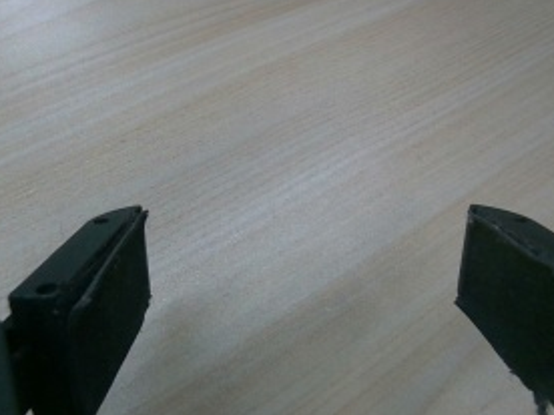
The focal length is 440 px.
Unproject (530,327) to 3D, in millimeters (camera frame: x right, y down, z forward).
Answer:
(45, 21, 77)

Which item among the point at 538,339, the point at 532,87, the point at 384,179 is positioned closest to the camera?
the point at 538,339

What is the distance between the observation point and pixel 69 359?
63mm

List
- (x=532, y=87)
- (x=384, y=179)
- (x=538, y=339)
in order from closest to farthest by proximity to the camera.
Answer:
(x=538, y=339)
(x=384, y=179)
(x=532, y=87)

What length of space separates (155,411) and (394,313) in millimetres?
71

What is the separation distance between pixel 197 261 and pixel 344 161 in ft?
0.199

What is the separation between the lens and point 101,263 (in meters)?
0.073

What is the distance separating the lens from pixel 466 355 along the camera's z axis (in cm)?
12.5

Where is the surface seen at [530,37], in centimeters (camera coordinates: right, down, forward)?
(11.1, -7.5, 19.0)

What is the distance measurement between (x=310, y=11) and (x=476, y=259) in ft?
0.439

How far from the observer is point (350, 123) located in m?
0.158

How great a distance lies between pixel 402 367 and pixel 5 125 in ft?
0.482

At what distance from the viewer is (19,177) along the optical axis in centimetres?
13.5

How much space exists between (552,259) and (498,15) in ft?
0.537

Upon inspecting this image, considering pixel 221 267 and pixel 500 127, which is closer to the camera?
pixel 221 267

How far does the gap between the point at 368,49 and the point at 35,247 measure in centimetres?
14.2

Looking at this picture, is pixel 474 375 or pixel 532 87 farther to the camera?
pixel 532 87

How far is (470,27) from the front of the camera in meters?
0.189

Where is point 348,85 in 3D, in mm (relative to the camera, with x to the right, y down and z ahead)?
(27, -47, 166)

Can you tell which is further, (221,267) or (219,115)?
(219,115)

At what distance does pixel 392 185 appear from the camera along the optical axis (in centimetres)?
14.8

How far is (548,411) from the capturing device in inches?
4.69

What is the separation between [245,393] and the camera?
115mm
